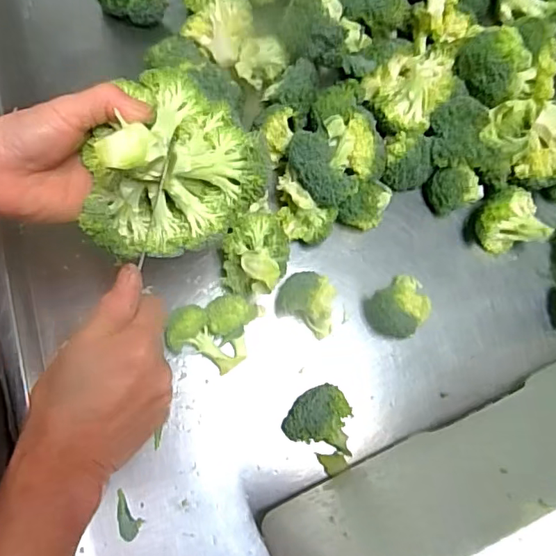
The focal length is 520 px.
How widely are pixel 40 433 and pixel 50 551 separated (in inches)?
2.47

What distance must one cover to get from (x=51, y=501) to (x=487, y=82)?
0.480m

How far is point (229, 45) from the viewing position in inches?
19.42

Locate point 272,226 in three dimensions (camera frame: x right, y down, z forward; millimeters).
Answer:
(-7, -44, 446)

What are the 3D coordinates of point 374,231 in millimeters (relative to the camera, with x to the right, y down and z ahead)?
(88, -43, 501)

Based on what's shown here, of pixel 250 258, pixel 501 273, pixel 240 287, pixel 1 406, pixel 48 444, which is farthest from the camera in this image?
pixel 501 273

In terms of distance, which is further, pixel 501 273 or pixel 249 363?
pixel 501 273

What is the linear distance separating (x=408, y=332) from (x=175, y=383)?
0.203m

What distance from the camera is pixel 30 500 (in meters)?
0.258

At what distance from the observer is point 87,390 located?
0.907 feet

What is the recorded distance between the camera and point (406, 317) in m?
0.439

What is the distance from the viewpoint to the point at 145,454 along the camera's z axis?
425 millimetres

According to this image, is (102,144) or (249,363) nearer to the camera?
(102,144)

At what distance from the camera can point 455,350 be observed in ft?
1.591

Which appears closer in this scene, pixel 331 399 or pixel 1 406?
pixel 1 406

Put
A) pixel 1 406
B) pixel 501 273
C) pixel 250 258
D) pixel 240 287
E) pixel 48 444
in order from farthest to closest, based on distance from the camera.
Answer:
pixel 501 273, pixel 240 287, pixel 250 258, pixel 1 406, pixel 48 444

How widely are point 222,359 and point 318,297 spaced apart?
9.6 cm

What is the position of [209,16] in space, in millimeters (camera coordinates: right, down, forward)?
(-65, -241, 489)

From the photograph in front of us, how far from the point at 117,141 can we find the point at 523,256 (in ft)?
1.328

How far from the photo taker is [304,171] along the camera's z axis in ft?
1.445

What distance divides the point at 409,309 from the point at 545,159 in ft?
0.605

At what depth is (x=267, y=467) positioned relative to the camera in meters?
0.435

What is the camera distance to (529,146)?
0.480 meters
